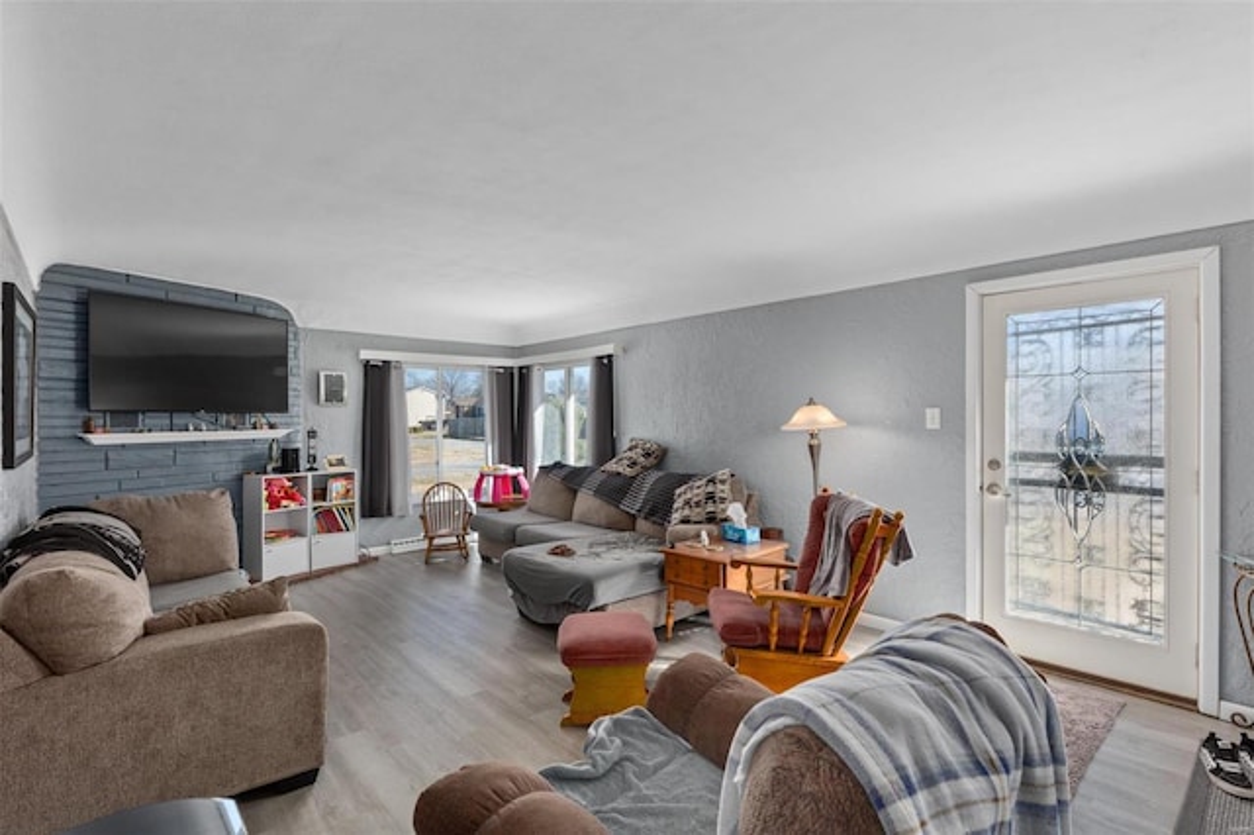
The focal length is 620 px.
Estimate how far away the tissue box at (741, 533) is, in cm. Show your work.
Edges: (722, 531), (761, 536)
Actual size: about 24.7 cm
Size in the image = sqrt((761 - 722)^2 + (536 - 531)^2) = 39 px
Distance = focal length * actual size / size in the image = 620 * 24.7 / 39 = 392.7 cm
